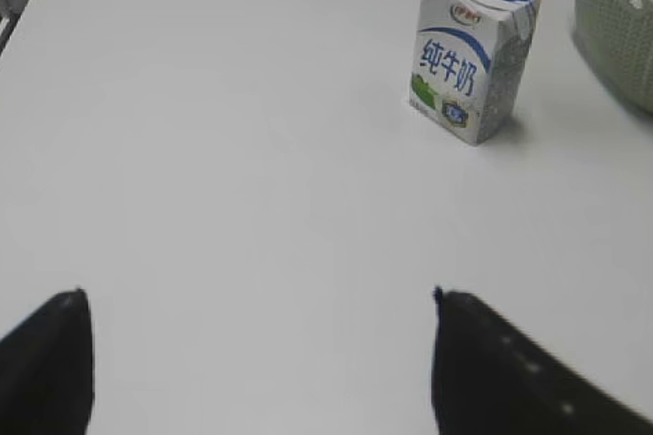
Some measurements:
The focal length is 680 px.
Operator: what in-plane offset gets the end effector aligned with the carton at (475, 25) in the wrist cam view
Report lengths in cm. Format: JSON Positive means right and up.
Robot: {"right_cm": 13.2, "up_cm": 0.3}
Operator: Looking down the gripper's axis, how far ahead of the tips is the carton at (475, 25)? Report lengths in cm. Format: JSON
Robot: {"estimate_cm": 30.3}
